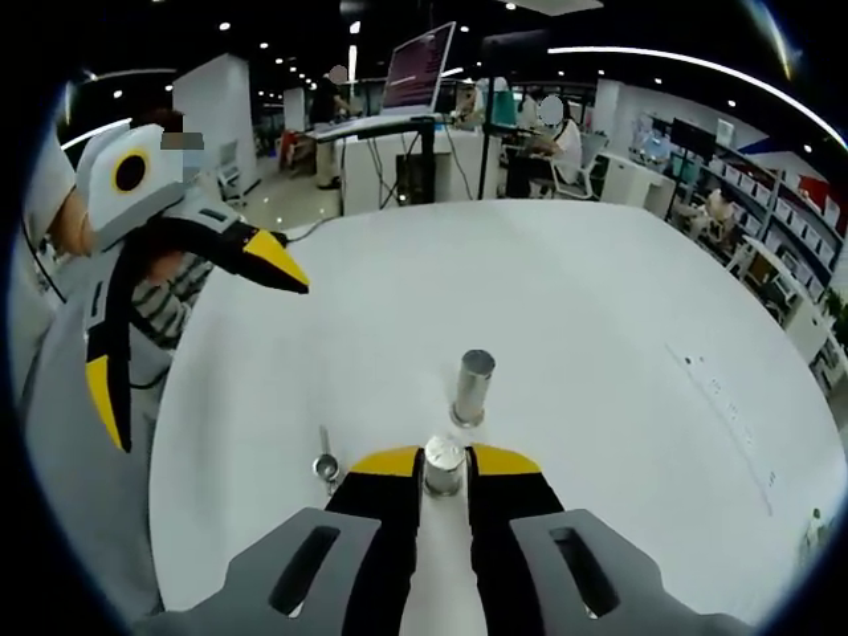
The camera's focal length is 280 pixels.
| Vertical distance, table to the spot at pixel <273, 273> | 114 millimeters |
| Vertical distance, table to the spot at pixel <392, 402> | 0 millimeters |
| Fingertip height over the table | 58 millimeters |
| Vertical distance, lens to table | 189 millimeters |
